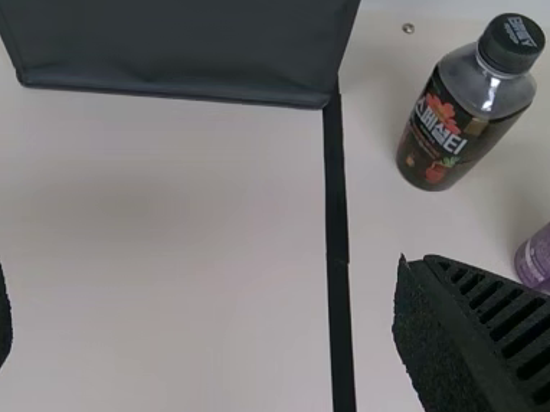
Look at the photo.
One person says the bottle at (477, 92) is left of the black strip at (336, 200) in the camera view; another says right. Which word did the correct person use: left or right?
Right.
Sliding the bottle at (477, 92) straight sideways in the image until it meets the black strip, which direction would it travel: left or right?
Left.
